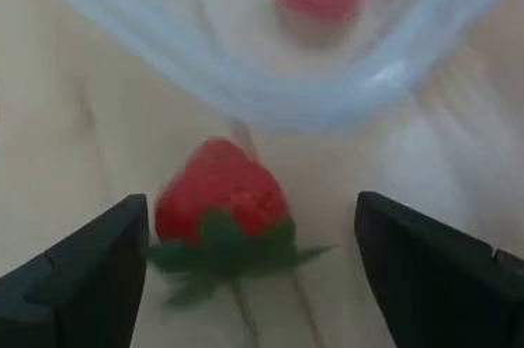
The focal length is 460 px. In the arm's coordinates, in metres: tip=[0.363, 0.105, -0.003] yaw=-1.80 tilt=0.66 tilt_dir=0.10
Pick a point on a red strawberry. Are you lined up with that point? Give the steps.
Red strawberry: at (225, 183)
Going straight down, the gripper lands at: (254, 209)
Gap right in the picture: about -0.007 m
Gap up in the picture: about 0.007 m
Picture right, in the arm's axes = (cos(yaw), sin(yaw)) = (cos(-1.80), sin(-1.80)) = (-0.227, -0.974)
Picture up, in the arm's axes = (-sin(yaw), cos(yaw)) = (0.974, -0.227)
Move = gap right * picture right + gap up * picture up = -0.007 * (-0.227, -0.974) + 0.007 * (0.974, -0.227) = (0.008, 0.005) m
New position = tip + move = (0.363, 0.105) + (0.008, 0.005) = (0.371, 0.110) m
Distance to move = sqrt(0.008^2 + 0.005^2) = 0.009 m
Lined up (within 0.02 m)? 0.009 < 0.02, so yes
